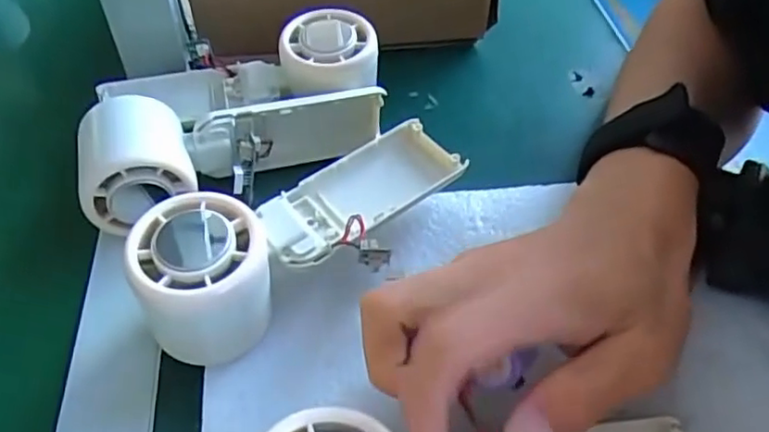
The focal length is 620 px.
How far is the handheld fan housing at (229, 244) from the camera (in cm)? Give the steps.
Edge pixels: (159, 346), (460, 155)
Physical span ≈ 16.5 cm
Apparent span = sqrt((460 - 159)^2 + (346 - 155)^2) = 356 px
Depth = focal length * physical span / apparent span = 620 * 16.5 / 356 = 28.7 cm
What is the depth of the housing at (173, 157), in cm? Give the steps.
Edge pixels: (77, 144), (379, 134)
Physical span ≈ 16.4 cm
Apparent span = sqrt((379 - 77)^2 + (144 - 134)^2) = 302 px
Depth = focal length * physical span / apparent span = 620 * 16.4 / 302 = 33.7 cm
